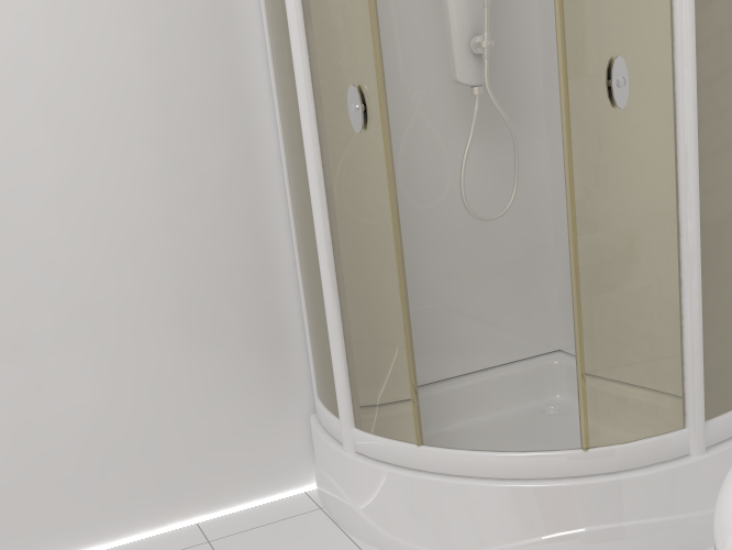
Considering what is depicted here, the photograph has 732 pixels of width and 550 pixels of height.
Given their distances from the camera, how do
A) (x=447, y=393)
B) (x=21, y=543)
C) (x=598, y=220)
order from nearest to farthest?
(x=598, y=220) → (x=21, y=543) → (x=447, y=393)

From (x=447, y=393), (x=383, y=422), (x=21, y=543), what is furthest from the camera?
(x=447, y=393)

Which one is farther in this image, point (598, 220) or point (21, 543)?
point (21, 543)

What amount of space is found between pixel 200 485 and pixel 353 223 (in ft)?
3.15

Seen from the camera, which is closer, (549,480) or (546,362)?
(549,480)

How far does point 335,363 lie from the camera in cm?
249

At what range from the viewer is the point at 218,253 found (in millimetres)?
2699

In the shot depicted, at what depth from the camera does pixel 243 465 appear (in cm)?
282

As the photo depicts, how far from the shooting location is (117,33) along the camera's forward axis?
251 centimetres

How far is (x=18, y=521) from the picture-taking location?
102 inches

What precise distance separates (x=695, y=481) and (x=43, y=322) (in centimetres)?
168

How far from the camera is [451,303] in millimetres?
2989

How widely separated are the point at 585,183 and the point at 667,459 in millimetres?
692

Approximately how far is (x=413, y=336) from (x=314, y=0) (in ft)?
3.60

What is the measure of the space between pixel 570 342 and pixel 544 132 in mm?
669

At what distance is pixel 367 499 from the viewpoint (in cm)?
250

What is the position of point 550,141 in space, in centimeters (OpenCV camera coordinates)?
(57, -41, 302)

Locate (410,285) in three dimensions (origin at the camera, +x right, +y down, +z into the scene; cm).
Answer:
(13, 3, 292)

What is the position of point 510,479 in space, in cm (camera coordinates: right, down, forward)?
(34, 48, 228)

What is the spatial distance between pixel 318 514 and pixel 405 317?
30.4 inches

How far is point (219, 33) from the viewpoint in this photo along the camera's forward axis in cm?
261

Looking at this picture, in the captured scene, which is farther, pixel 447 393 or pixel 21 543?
pixel 447 393

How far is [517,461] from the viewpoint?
2249 mm
